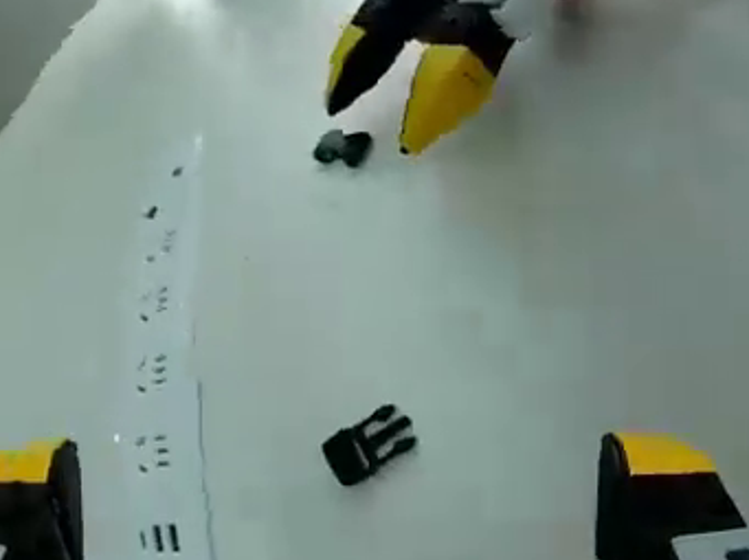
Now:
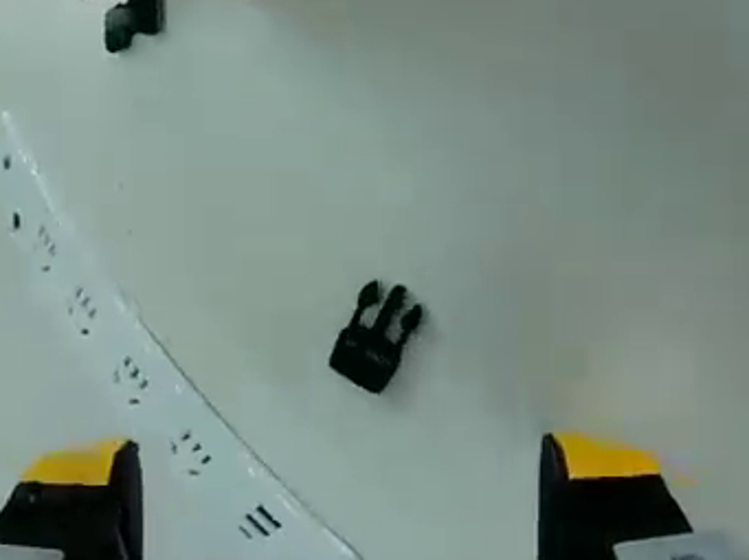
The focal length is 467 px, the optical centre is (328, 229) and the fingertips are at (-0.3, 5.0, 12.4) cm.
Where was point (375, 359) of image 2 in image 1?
[361, 458]
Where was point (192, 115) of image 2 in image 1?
[342, 233]
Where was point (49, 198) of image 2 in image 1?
[190, 216]
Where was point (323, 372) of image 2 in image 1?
[313, 450]
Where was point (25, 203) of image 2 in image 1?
[169, 206]
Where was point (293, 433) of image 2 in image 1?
[252, 482]
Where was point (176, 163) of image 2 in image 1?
[308, 255]
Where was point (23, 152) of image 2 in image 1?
[195, 173]
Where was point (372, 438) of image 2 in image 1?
[315, 519]
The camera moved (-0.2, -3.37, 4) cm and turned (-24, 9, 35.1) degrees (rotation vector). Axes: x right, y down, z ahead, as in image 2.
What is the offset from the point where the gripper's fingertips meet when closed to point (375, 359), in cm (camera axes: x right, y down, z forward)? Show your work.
In image 1: (361, 458)
Lens distortion: too large to triangulate
Depth by eye ≈ 12.9 cm
Right of the camera = (x - centre x) · depth / focal length = (375 - 328) · 12.9 / 467 = 1.3 cm
Down from the camera = (y - centre y) · depth / focal length = (359 - 229) · 12.9 / 467 = 3.6 cm
From the fingertips = (right, down, depth) - fingertips = (1.3, 3.6, 12.9) - (-0.3, 5.0, 12.4) = (1.6, -1.4, 0.5) cm
If I closed now, would that point be between the fingertips? maybe
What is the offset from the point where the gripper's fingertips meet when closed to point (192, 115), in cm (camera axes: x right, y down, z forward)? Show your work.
In image 1: (342, 233)
Lens distortion: too large to triangulate
Depth by eye ≈ 15.5 cm
Right of the camera ≈ -4.8 cm
Down from the camera ≈ -4.0 cm
From the fingertips = (right, down, depth) - fingertips = (-4.8, -4.0, 15.5) - (-0.3, 5.0, 12.4) = (-4.5, -9.0, 3.1) cm
If I closed now, would that point be between the fingertips? no
